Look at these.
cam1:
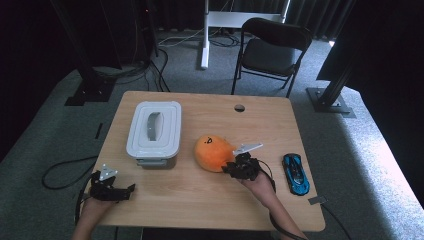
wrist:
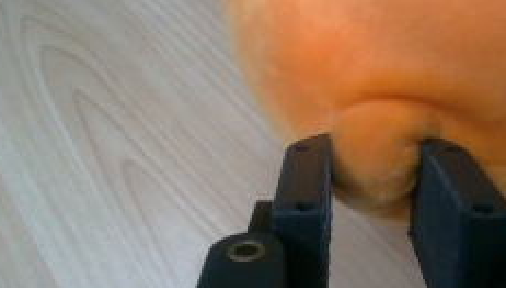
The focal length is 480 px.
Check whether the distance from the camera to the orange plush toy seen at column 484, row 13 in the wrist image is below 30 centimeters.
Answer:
Yes.
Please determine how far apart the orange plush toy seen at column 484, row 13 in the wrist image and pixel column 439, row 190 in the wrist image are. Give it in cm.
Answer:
~5.9 centimeters.
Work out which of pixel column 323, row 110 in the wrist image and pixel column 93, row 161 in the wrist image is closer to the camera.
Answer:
Pixel column 323, row 110 in the wrist image.
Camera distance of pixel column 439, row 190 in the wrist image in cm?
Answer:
~8.2 centimeters.
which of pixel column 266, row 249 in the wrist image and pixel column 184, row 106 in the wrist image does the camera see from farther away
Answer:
Pixel column 184, row 106 in the wrist image.
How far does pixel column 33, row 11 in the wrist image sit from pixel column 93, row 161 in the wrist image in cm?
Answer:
~10.7 centimeters.
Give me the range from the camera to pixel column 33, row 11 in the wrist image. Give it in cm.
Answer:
~27.2 centimeters.
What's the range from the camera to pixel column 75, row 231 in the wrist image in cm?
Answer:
~20.0 centimeters.
